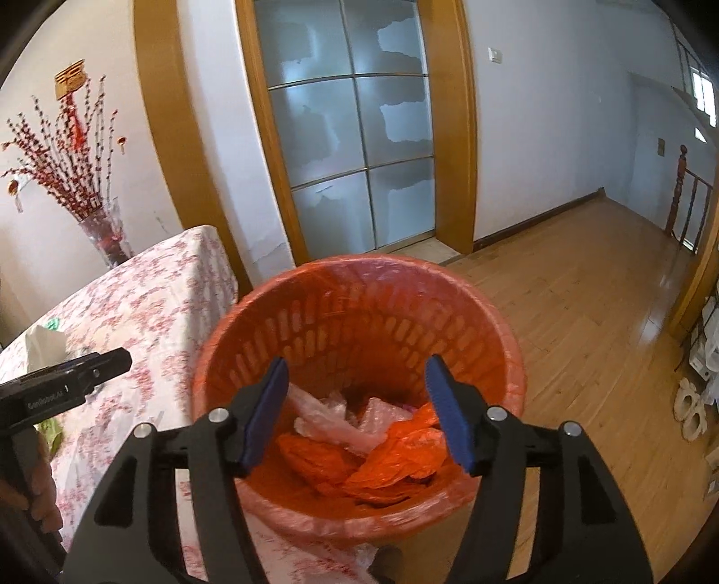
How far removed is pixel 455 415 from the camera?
8.0cm

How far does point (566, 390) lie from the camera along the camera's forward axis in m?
0.816

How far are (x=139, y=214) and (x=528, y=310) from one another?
68.05 inches

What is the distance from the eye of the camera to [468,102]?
1033mm

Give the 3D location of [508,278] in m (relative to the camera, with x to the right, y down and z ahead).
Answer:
(0.846, -0.081, 1.391)

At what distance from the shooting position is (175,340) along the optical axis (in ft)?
0.781

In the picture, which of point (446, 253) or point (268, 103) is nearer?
point (268, 103)

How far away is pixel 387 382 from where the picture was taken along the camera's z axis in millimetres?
410

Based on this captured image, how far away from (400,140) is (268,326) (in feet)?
4.576

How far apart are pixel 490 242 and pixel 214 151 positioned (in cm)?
164.1

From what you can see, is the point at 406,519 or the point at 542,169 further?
the point at 542,169

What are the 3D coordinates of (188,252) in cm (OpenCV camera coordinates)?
(-29.1, -7.1, 40.8)

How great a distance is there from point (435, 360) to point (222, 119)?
0.977 meters

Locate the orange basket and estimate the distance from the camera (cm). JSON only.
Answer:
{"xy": [359, 278], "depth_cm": 32.6}

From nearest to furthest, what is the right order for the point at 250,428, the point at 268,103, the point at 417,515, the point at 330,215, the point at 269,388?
1. the point at 250,428
2. the point at 269,388
3. the point at 417,515
4. the point at 268,103
5. the point at 330,215

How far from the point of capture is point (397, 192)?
1.518 meters

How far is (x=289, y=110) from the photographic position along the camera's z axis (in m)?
1.026

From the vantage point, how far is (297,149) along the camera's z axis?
1153 millimetres
